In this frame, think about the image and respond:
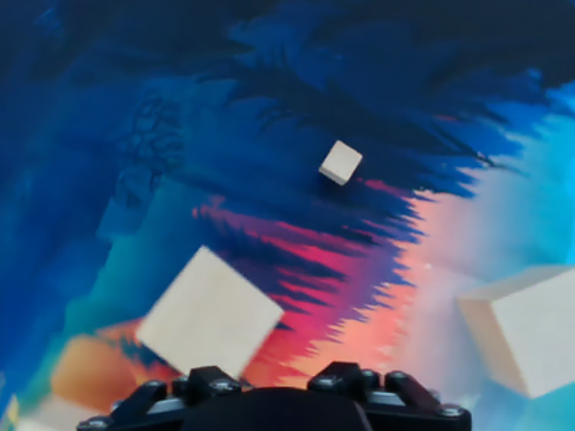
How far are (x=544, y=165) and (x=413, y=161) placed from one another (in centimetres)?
8.9

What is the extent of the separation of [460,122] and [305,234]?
0.431 feet

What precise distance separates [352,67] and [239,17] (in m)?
0.084

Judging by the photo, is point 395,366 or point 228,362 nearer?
point 228,362

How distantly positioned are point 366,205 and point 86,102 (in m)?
0.199

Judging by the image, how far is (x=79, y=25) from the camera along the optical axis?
15.64 inches

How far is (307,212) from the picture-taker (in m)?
0.394

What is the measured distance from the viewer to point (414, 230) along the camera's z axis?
1.303 ft

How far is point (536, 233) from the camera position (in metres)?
0.402

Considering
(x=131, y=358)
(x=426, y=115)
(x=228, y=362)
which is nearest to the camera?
(x=228, y=362)

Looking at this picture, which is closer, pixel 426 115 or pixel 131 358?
pixel 131 358

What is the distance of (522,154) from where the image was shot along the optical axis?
1.332 ft

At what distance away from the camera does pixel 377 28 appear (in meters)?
0.408

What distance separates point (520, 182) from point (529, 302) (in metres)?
0.101

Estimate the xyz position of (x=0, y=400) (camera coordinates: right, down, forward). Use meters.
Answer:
(-0.182, 0.117, 0.373)

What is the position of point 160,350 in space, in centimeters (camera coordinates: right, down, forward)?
(-7.0, 7.5, 32.5)

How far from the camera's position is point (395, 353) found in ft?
1.275

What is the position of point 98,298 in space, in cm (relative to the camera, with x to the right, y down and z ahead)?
(-12.3, 5.4, 38.2)

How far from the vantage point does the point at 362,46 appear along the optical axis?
1.333 feet

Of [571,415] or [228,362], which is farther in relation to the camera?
[571,415]

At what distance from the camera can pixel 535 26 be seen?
414 mm

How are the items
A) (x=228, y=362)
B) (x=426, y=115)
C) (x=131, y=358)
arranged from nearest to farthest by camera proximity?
(x=228, y=362) < (x=131, y=358) < (x=426, y=115)

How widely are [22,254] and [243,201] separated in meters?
0.147
